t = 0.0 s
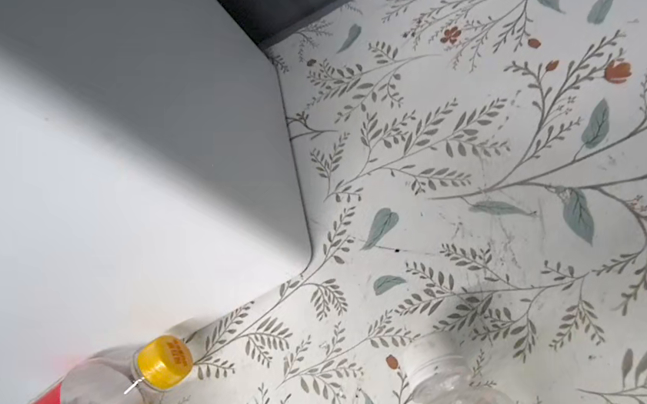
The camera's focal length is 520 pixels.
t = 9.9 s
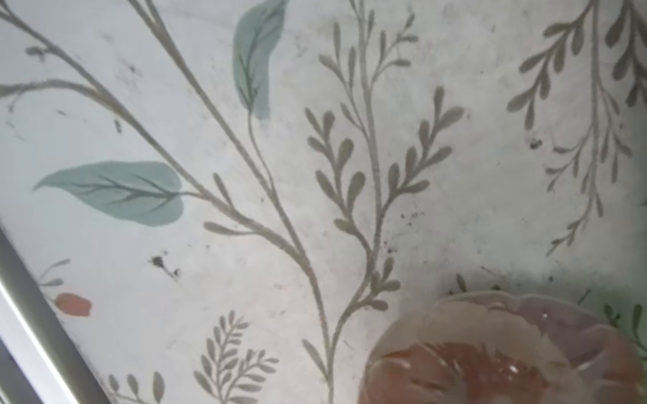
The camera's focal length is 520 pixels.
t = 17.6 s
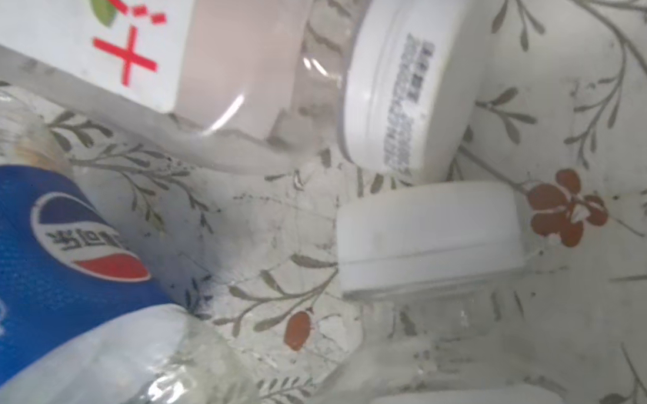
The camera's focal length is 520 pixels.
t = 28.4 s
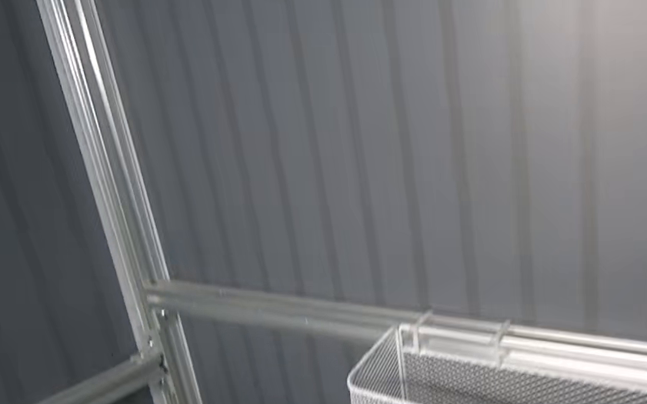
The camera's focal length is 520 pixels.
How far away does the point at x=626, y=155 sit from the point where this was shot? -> 13.8 inches
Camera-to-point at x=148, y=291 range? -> 30.6 inches
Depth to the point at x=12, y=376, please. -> 27.0 inches
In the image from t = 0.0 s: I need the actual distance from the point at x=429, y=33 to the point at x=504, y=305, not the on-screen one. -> 8.2 inches
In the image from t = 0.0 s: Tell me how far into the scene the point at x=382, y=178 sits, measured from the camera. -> 14.4 inches
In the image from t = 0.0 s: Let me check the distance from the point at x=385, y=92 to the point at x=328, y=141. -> 2.1 inches
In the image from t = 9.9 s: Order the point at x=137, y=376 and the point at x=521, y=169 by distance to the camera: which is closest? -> the point at x=521, y=169
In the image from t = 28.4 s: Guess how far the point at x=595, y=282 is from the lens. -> 15.1 inches
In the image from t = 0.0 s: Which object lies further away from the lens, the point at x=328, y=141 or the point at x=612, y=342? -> the point at x=328, y=141
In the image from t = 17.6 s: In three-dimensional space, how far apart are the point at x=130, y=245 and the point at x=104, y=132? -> 1.2 inches
